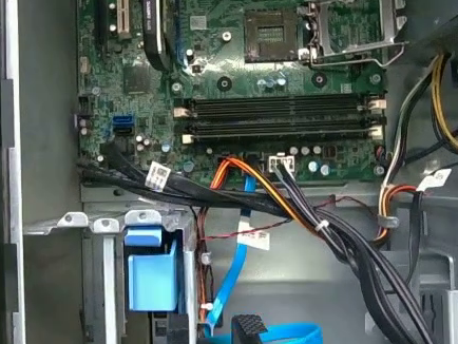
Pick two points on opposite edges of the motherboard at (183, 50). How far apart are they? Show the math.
Real span ≈ 23.9 cm
Opposite edges: (77, 50), (381, 50)
Span in pixels = 381 − 77 = 304 px
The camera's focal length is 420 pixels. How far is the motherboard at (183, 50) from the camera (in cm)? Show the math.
Distance = focal length × real span / span in pixels = 420 × 23.9 / 304 = 33.0 cm
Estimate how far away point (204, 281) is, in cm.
27.9
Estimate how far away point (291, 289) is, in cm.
34.8
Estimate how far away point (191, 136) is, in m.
0.32
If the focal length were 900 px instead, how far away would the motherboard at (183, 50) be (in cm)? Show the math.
Distance = focal length × real span / span in pixels = 900 × 23.9 / 304 = 70.8 cm
